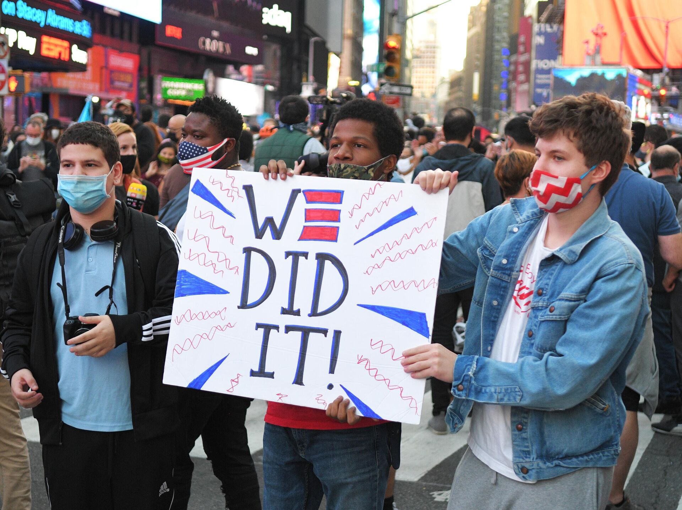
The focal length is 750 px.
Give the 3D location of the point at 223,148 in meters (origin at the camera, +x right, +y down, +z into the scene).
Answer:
(-0.61, -0.56, 3.94)

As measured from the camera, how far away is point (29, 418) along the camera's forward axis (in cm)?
572

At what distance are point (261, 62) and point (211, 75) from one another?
21.0 ft

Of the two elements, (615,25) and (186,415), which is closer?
(186,415)

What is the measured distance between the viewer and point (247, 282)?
258 cm

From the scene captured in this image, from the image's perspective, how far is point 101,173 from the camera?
9.94ft

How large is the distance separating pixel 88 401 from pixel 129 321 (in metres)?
0.36

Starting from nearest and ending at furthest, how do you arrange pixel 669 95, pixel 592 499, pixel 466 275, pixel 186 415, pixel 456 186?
pixel 592 499 → pixel 466 275 → pixel 186 415 → pixel 456 186 → pixel 669 95

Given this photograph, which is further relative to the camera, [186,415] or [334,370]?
[186,415]

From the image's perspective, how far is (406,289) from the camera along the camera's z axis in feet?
8.04

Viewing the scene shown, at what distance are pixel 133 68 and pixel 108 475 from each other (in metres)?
29.4

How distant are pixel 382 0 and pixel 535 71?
14479 mm

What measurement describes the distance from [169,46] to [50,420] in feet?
106

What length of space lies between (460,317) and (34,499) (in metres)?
5.39

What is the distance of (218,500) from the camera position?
14.5 feet

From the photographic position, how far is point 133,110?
31.0ft

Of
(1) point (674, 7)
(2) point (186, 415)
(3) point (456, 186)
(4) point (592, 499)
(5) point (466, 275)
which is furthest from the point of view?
(1) point (674, 7)

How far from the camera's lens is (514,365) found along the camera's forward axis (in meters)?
2.19

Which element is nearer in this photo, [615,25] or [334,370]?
[334,370]

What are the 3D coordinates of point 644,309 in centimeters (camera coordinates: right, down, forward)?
(90, 16, 223)

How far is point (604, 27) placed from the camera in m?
50.1

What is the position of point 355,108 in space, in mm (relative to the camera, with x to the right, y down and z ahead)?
(56, -561, 2873)

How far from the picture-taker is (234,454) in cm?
365
